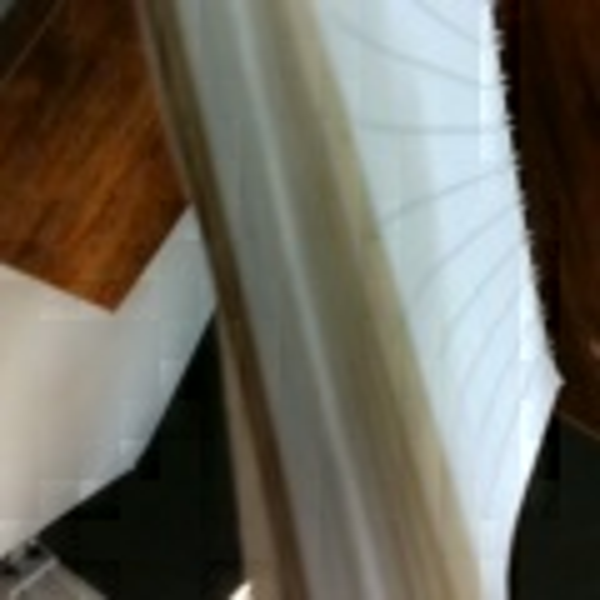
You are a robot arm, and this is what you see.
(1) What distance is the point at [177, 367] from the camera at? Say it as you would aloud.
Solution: five hundred thirty millimetres
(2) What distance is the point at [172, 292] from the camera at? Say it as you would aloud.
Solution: four hundred forty-nine millimetres
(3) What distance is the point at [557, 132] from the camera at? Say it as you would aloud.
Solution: two hundred seventy-seven millimetres
